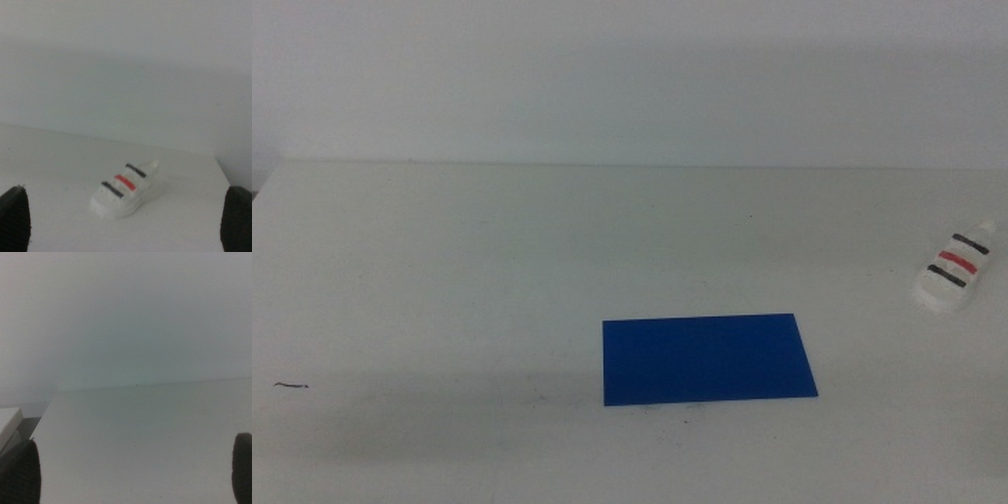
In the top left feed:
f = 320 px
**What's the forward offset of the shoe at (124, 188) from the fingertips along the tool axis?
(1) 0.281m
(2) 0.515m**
1

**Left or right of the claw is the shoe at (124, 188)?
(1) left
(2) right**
2

